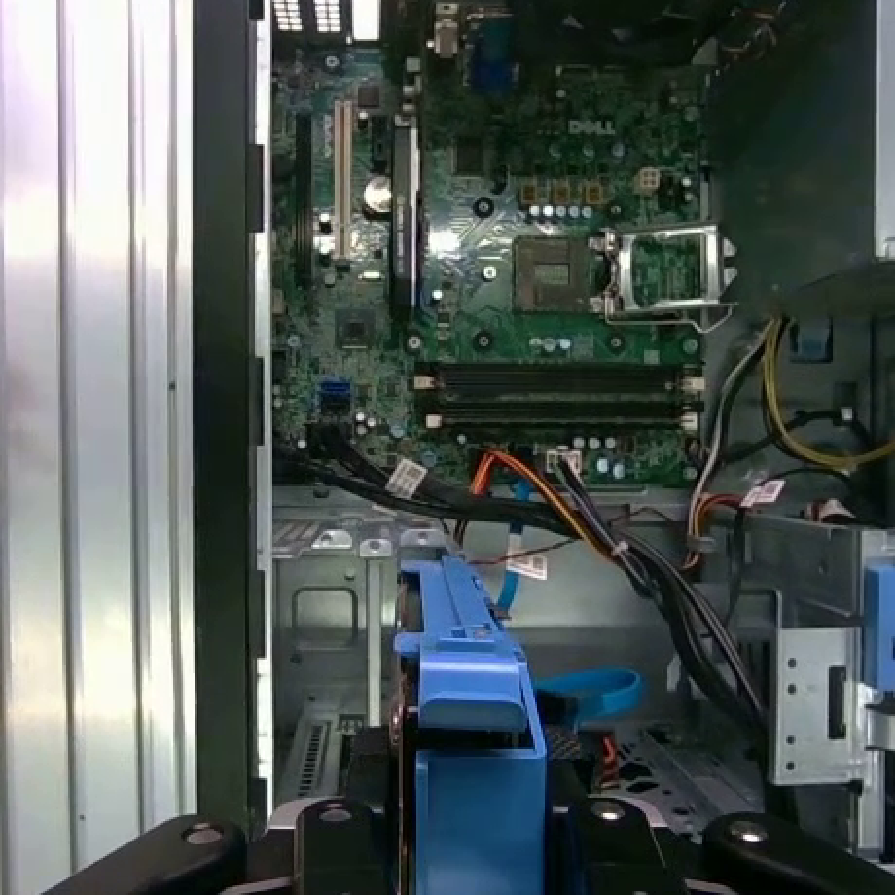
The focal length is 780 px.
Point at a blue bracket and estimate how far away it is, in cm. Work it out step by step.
Location: (479, 728)
Edges: (418, 742), (542, 733)
Span in pixels = √((542 - 418)² + (742 - 733)²) = 124 px
Actual span ≈ 2.1 cm
Distance from the camera = focal length × actual span / span in pixels = 780 × 2.1 / 124 = 13.2 cm
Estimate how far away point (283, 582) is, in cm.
44.2
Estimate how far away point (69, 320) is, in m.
0.44
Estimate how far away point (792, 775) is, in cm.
29.4
